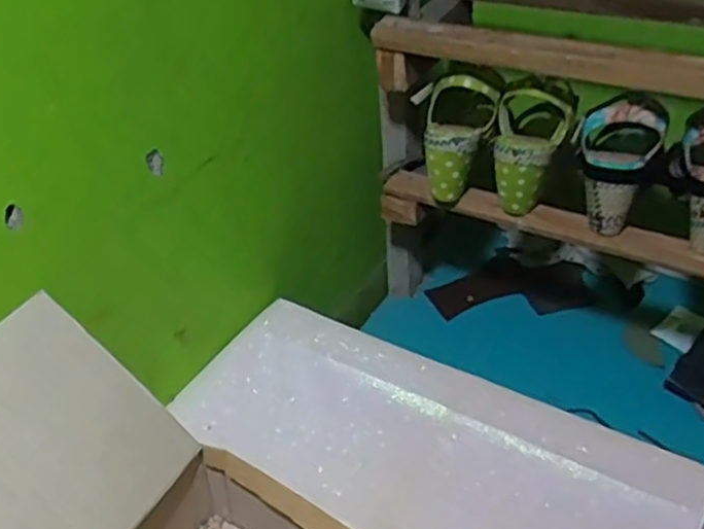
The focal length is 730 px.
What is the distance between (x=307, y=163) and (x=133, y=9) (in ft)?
1.208

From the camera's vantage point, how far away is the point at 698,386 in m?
0.937

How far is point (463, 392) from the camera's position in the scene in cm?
77.5

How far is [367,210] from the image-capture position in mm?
1043

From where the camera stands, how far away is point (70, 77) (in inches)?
22.47

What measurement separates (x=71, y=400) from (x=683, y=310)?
85.5 centimetres

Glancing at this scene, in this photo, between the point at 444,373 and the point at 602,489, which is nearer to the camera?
the point at 602,489

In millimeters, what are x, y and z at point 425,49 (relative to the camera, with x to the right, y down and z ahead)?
(78, -229, 787)

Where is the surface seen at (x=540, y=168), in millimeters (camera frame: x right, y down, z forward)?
(204, -104, 805)

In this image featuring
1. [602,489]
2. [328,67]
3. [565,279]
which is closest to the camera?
[602,489]

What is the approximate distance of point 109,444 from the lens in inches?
22.59

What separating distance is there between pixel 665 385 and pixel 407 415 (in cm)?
39.4

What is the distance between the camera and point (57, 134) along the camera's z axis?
1.872 feet

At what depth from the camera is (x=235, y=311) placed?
0.874 m

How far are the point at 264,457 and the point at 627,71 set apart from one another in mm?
517

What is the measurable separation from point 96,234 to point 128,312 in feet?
0.290

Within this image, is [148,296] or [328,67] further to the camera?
[328,67]

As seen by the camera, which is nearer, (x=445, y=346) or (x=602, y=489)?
(x=602, y=489)

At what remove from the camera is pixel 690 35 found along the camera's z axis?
844 millimetres

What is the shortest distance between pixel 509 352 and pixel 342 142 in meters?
0.379

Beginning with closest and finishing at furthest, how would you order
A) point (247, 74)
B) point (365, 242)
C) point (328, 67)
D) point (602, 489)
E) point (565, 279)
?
point (602, 489), point (247, 74), point (328, 67), point (365, 242), point (565, 279)

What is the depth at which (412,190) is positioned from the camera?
923mm

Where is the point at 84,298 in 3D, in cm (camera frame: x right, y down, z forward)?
(-23.8, 3.1, 63.7)
